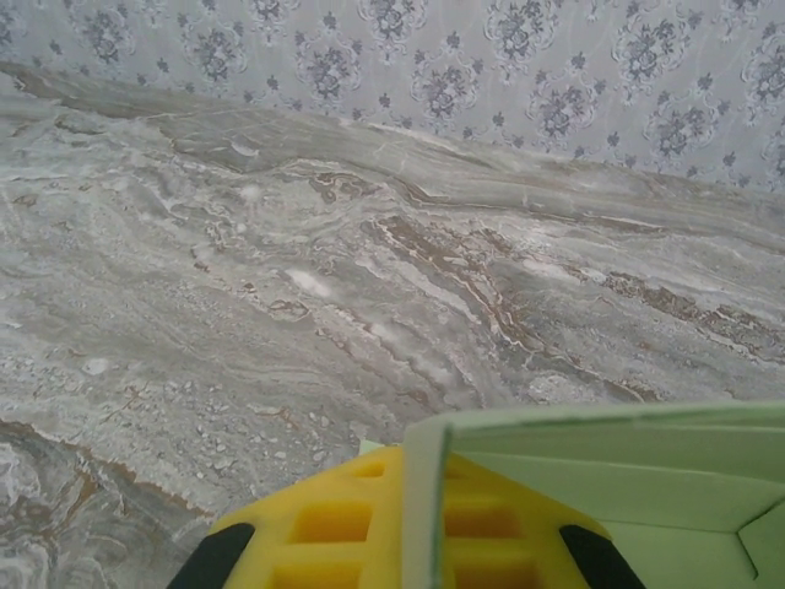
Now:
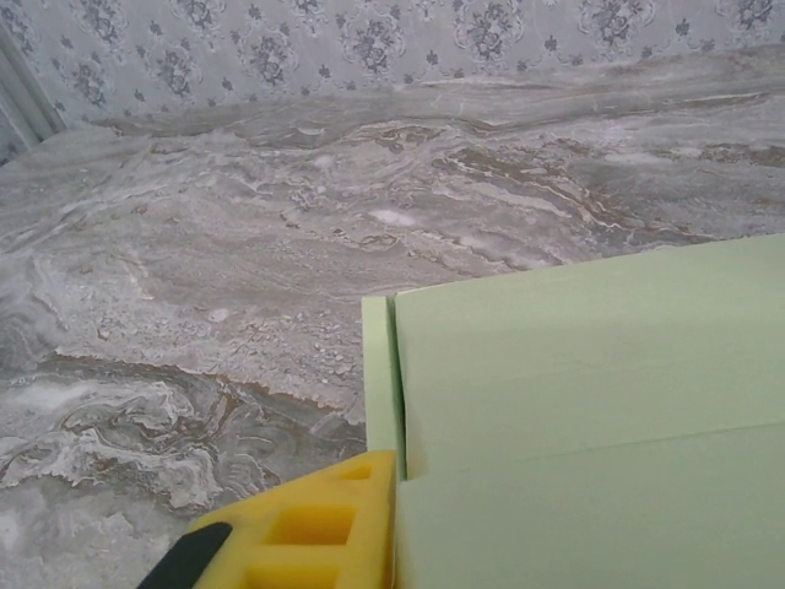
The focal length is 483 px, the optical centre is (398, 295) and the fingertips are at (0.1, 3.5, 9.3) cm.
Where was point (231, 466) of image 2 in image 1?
[71, 574]
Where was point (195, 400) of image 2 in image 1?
[45, 477]
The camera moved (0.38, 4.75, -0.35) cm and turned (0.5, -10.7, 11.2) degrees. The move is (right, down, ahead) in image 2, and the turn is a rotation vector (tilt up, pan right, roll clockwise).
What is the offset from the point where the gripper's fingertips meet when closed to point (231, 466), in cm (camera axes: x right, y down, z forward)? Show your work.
In image 1: (71, 574)
Lens distortion: small
Corrected for the turn = (71, 574) rotated by (-0.5, 10.7, -11.2) degrees = (240, 600)
Parallax in y = 600 - 466 = 134 px
Pixels from centre = 600 - 295 = 305 px
Depth = (focal length × move down - pixels from centre × move ahead) / parallax = (483 × 4.75 - 305 × (-0.35)) / 134 = (2294.25 - (-106.75)) / 134 = 2401 / 134 = 17.9 cm
Right of the camera = (x - centre x) × depth / focal length = (231 - 398) × 17.9 / 483 = -6.2 cm
Down from the camera = (y - centre y) × depth / focal length = (466 - 295) × 17.9 / 483 = 6.3 cm
Offset = (right, down, depth) - fingertips = (-6.2, 6.3, 17.9) - (0.1, 3.5, 9.3) = (-6.3, 2.8, 8.6) cm
Between the fingers? no
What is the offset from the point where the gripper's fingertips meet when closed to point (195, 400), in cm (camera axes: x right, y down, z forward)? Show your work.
In image 1: (45, 477)
Lens distortion: small
Corrected for the turn = (45, 477) rotated by (-0.5, 10.7, -11.2) degrees = (203, 514)
Parallax in y = 514 - 400 = 114 px
Pixels from centre = 514 - 295 = 219 px
Depth = (focal length × move down - pixels from centre × move ahead) / parallax = (483 × 4.75 - 219 × (-0.35)) / 114 = (2294.25 - (-76.65)) / 114 = 2370.9 / 114 = 20.8 cm
Right of the camera = (x - centre x) × depth / focal length = (195 - 398) × 20.8 / 483 = -8.7 cm
Down from the camera = (y - centre y) × depth / focal length = (400 - 295) × 20.8 / 483 = 4.5 cm
Offset = (right, down, depth) - fingertips = (-8.7, 4.5, 20.8) - (0.1, 3.5, 9.3) = (-8.8, 1.0, 11.5) cm
Between the fingers? no
